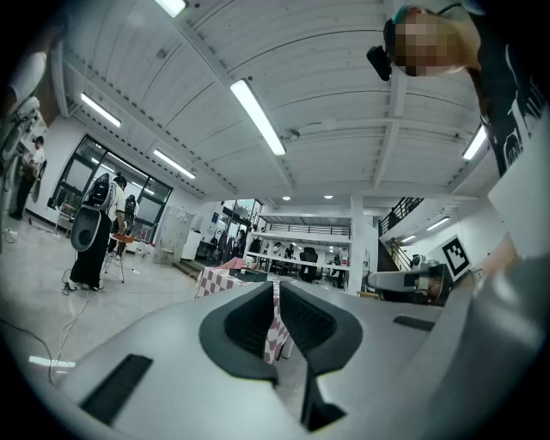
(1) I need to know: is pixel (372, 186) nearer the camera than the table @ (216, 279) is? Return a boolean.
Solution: False
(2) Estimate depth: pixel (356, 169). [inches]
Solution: 91.3 in
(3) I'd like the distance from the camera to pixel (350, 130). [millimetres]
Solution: 1570 mm
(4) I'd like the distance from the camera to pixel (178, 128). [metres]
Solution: 1.928 m
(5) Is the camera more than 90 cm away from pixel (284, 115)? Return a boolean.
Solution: True
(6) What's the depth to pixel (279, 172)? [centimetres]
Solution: 266.6 cm
